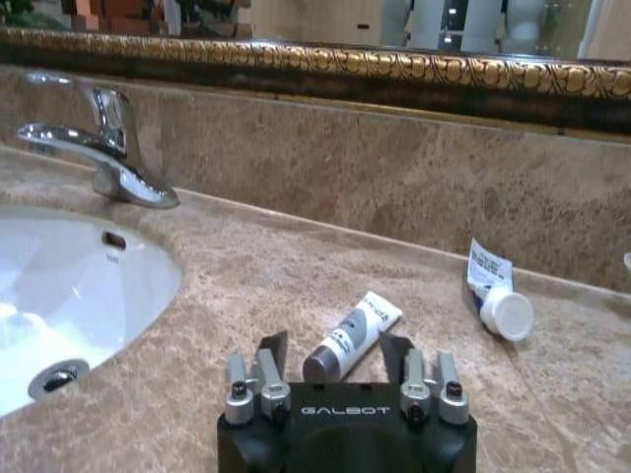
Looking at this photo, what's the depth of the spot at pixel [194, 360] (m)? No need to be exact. About 0.22 m
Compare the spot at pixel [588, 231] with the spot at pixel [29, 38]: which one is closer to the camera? The spot at pixel [588, 231]
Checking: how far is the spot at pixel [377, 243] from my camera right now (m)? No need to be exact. About 0.42 m
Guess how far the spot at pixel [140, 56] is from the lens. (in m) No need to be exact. About 0.51 m
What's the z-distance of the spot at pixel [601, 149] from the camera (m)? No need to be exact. About 0.34 m
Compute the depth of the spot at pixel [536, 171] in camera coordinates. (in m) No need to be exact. About 0.36 m
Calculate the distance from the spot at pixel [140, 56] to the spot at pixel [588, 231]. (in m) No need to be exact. About 0.64 m
